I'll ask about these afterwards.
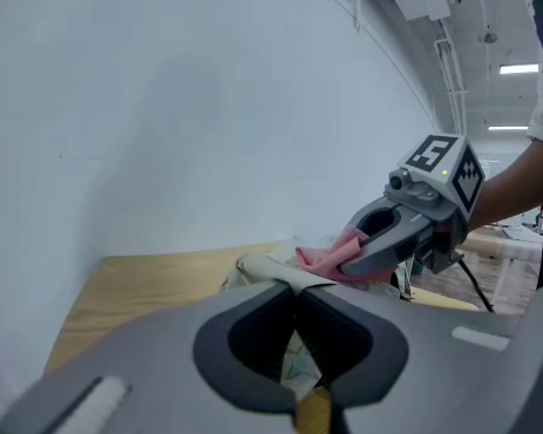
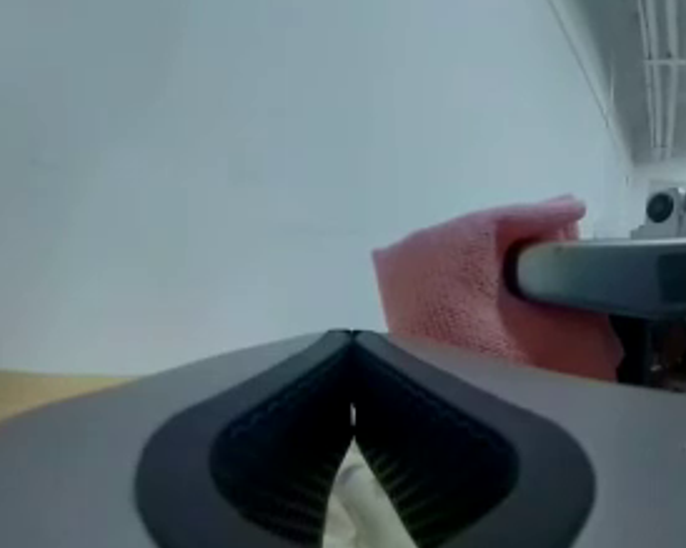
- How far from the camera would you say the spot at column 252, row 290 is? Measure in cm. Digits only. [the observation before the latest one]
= 10.1
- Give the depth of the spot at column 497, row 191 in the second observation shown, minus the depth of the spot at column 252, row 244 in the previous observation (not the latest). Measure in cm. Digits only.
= 51.0
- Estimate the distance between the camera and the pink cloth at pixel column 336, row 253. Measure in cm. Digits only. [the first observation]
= 16.9
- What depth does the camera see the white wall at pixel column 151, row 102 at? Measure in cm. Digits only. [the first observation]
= 37.1
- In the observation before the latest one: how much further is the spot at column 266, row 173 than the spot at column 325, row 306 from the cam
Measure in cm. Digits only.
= 51.4
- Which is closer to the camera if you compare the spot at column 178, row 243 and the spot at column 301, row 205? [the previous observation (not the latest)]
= spot at column 178, row 243
